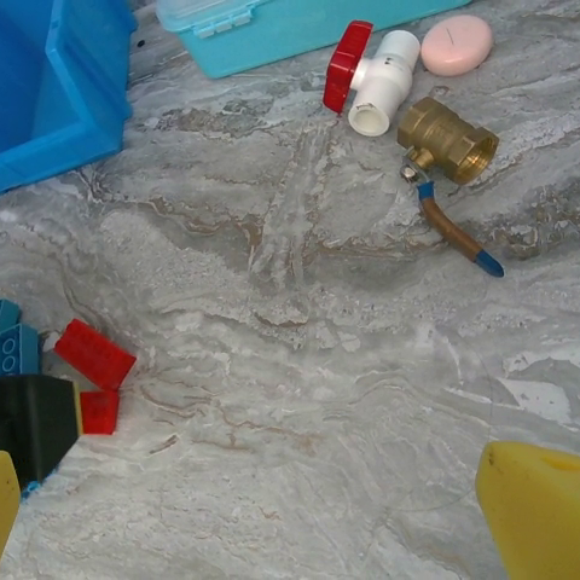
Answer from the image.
Input: If this photo were cropped to just its left half, would most of the brass fitting survive the crop?
Output: No
Input: If a cursor moved straight across the picture from right to left, would it pass the brass fitting before the blue lego @ 16,344?
Output: Yes
Input: If the gripper moves left in the camera's view, relative to the PVC ball valve is it heading toward it or away from it?
Output: Away from it
Input: When the pink disc is spotted before the blue lego @ 16,344 during a straight side-to-side glance across the photo, toward which side, right or left, is the glance moving?
Output: Left
Input: If the robot clears objects from left to right in the image, which does it pick first, the pink disc or the red handle?
Output: The red handle
Input: Which of the blue lego @ 16,344 or the red handle would a wiper moving upward from the image's bottom border reach sooner?
Output: The blue lego
